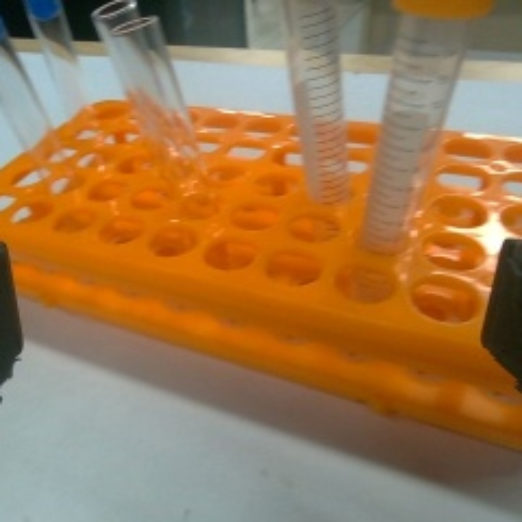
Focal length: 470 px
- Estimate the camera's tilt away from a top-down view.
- 48°
